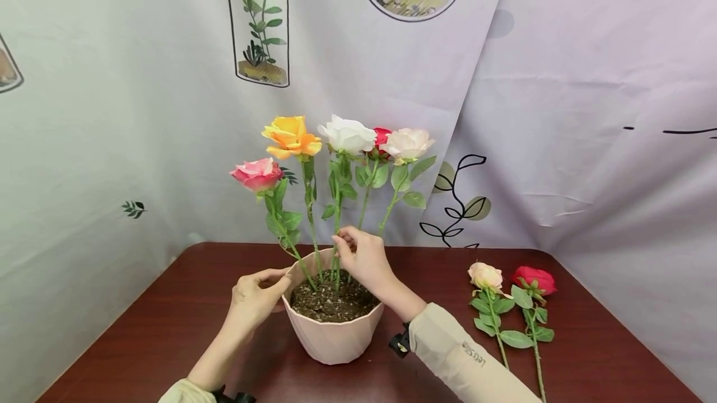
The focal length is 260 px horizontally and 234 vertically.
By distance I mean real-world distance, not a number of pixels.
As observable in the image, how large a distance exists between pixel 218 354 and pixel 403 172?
0.38m

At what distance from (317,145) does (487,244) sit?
568mm

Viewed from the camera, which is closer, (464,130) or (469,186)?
(464,130)

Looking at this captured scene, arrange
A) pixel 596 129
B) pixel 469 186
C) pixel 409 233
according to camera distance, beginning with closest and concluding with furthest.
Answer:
pixel 596 129 < pixel 469 186 < pixel 409 233

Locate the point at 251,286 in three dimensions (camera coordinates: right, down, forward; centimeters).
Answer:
(-16.0, 13.3, 36.6)

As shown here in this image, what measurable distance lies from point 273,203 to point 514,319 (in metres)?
0.54

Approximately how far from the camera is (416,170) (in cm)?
42.8

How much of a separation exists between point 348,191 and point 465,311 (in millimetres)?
380

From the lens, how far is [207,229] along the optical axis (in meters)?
0.67

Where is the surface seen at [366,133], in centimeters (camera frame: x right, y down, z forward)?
(0.4, -11.2, 37.9)

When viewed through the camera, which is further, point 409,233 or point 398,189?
point 409,233

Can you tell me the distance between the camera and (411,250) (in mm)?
728

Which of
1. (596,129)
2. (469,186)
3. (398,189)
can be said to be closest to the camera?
(398,189)

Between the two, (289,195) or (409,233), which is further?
(409,233)

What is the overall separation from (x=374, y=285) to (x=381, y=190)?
1.063ft

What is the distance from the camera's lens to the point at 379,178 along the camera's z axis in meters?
0.47

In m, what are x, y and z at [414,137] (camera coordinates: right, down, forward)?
(0.079, -0.114, 0.408)

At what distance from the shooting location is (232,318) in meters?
0.32

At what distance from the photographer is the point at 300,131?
0.39m

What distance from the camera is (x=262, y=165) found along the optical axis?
0.38 m

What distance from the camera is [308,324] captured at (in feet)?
1.15

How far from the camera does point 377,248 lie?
381mm

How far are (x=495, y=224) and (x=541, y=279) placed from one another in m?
0.17
